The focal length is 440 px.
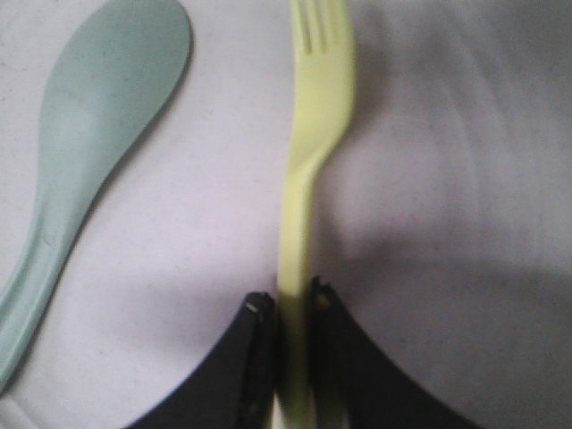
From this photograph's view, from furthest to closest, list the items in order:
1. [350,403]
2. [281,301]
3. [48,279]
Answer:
1. [48,279]
2. [281,301]
3. [350,403]

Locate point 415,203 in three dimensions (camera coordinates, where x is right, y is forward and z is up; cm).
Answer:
(3.7, 12.3, 0.0)

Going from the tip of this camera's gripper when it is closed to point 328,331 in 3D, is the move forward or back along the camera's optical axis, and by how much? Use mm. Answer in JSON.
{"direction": "back", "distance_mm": 26}

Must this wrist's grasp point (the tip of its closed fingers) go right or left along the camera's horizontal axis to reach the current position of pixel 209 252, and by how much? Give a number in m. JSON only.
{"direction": "left", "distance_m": 0.026}

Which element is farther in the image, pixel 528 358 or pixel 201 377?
pixel 528 358

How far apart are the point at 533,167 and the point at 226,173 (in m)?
0.085

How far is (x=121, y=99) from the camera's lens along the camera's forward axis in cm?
12.4

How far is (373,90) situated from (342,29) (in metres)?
0.018

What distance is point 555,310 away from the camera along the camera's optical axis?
11.9cm

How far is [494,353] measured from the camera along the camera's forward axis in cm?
12.0

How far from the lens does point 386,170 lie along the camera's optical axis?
0.407ft

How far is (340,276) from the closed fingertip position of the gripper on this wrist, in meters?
0.021

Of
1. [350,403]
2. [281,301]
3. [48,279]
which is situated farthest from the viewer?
[48,279]

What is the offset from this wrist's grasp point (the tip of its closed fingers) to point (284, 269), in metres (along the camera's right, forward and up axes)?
(-0.003, 0.003, 0.014)

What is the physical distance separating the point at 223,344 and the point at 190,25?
0.307 feet

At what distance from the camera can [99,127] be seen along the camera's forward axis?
0.406ft

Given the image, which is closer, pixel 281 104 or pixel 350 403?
pixel 350 403

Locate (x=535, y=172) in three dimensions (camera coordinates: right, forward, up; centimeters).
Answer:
(6.7, 11.8, 0.9)

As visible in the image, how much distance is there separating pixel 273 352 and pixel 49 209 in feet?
0.273

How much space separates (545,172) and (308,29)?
7.4 centimetres

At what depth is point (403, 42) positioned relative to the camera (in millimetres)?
123

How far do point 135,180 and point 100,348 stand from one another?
5.5cm

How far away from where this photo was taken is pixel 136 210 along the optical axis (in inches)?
5.41

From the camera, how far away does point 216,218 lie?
13.4cm

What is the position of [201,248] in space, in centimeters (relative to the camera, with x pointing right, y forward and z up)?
(-2.5, 13.5, -1.4)

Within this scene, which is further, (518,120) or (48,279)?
(48,279)

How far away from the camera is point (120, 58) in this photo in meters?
0.124
